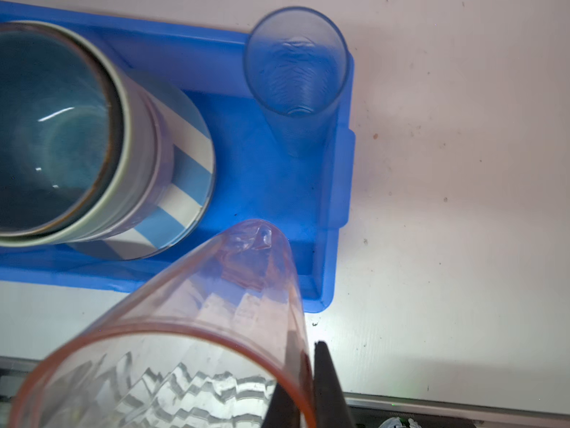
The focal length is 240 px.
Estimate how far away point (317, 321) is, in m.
0.319
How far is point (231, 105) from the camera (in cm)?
32.7
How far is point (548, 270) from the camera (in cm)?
33.4
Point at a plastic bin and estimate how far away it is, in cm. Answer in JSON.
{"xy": [287, 191], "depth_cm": 32.3}
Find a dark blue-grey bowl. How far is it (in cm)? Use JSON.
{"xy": [48, 109], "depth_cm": 21.9}
